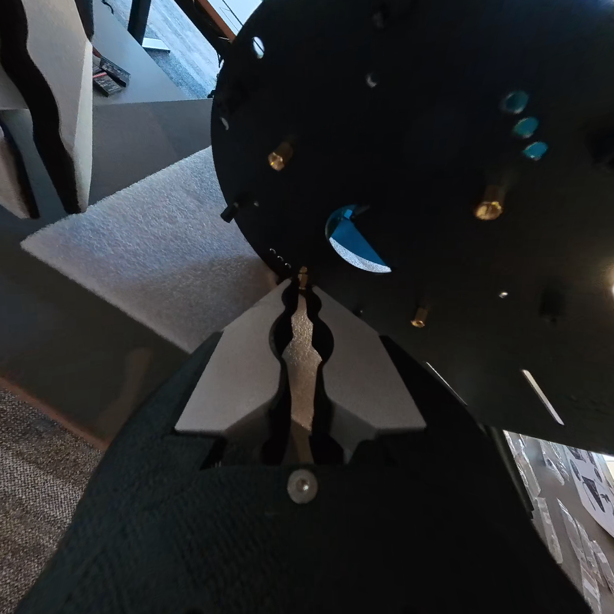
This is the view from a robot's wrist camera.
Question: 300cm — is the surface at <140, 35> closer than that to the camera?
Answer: yes

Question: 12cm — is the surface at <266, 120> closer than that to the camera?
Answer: yes

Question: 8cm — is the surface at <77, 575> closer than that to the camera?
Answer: yes

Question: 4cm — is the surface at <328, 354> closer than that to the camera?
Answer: no

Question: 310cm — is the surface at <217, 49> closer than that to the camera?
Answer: yes

